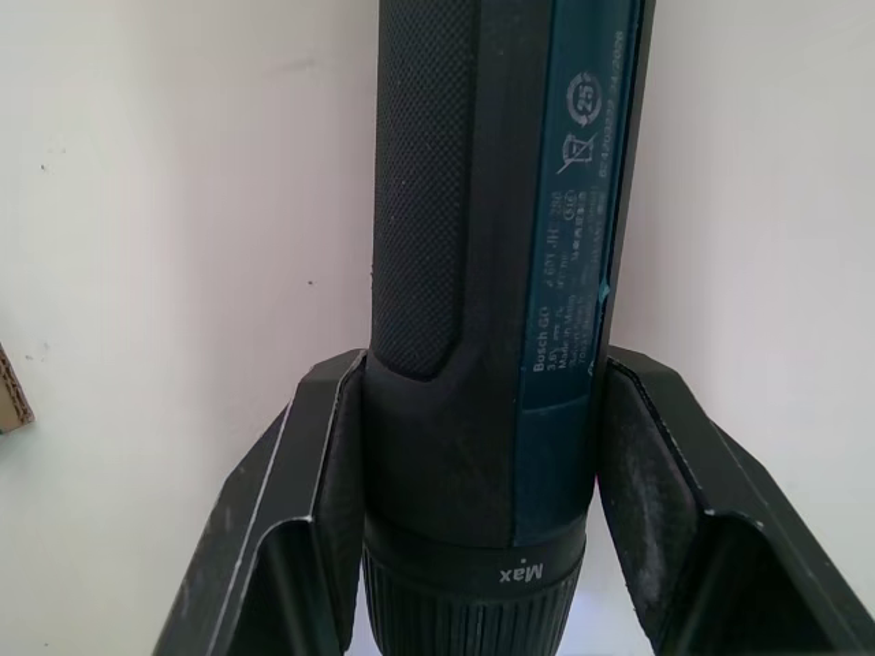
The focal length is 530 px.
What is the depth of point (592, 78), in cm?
6.2
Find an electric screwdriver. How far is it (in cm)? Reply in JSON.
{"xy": [509, 99], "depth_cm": 6.1}
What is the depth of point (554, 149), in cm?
6.2
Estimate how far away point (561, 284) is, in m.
0.067
